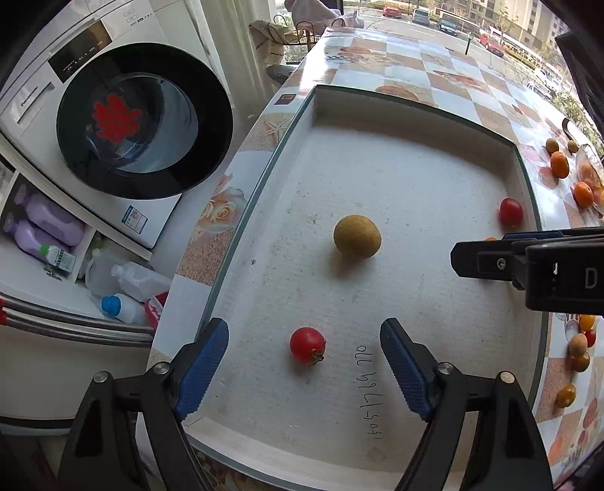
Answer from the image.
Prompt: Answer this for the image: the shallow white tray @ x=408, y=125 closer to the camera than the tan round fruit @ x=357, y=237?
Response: Nope.

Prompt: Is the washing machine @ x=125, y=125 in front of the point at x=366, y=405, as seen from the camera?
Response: Nope.

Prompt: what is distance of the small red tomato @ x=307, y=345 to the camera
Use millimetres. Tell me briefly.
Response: The small red tomato @ x=307, y=345 has a depth from the camera of 117mm.

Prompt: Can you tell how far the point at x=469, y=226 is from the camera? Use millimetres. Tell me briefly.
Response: The camera sees the point at x=469, y=226 at a depth of 146mm.

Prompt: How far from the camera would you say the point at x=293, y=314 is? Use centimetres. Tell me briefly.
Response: From the lens, the point at x=293, y=314 is about 14.0cm away.

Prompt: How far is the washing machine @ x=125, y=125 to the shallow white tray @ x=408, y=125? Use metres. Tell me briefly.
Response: Straight-line distance, the washing machine @ x=125, y=125 to the shallow white tray @ x=408, y=125: 0.544m.

